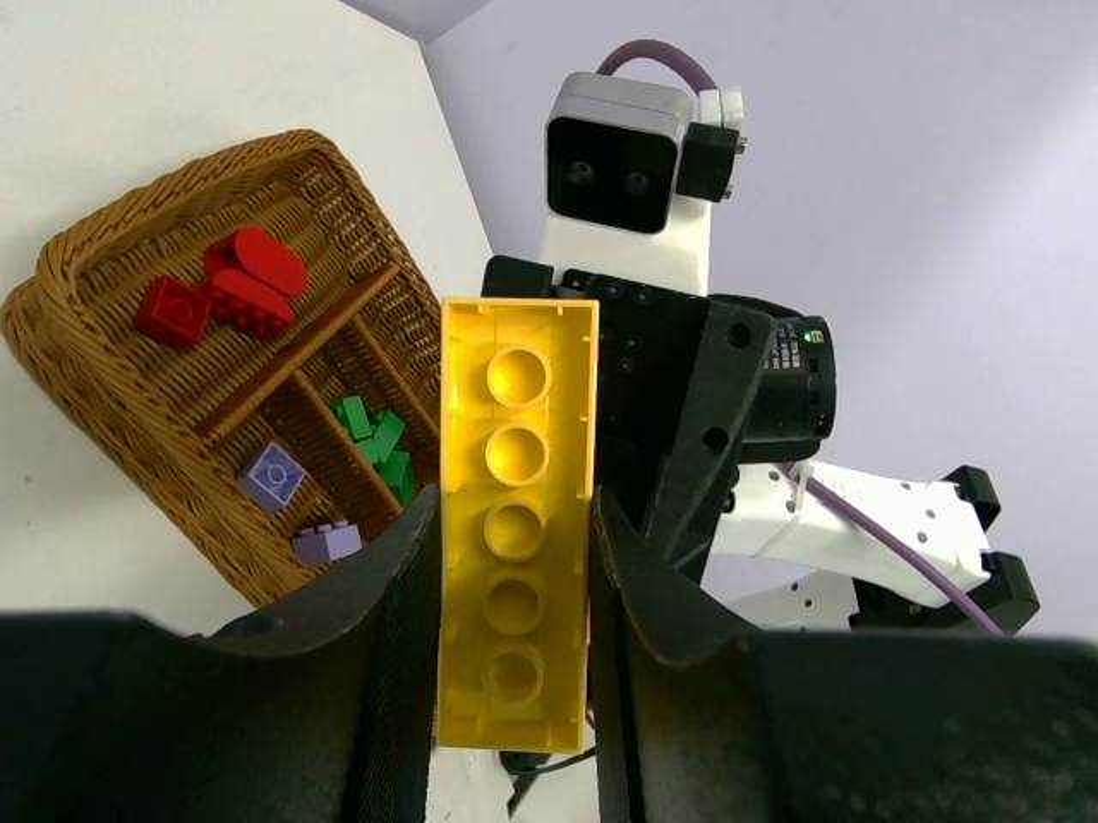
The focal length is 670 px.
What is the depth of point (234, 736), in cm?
5.0
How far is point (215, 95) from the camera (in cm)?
52.3
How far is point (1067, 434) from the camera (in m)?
0.695
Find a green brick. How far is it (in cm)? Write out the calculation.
Position in the image: (349, 410)
Edge pixels: (343, 398), (363, 438)
Apparent size = sqrt((363 - 343)^2 + (438 - 398)^2) = 45 px
Real size: about 3.3 cm
Distance = focal length * real size / apparent size = 670 * 3.3 / 45 = 49.1 cm
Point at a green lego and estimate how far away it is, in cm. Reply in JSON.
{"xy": [398, 472], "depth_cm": 53.4}
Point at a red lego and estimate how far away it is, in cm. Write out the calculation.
Position in the image: (174, 312)
Edge pixels: (161, 339), (187, 287)
Apparent size = sqrt((187 - 161)^2 + (339 - 287)^2) = 58 px
Real size: about 3.6 cm
Distance = focal length * real size / apparent size = 670 * 3.6 / 58 = 41.6 cm
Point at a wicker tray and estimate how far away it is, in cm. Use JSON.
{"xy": [78, 342], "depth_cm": 32.0}
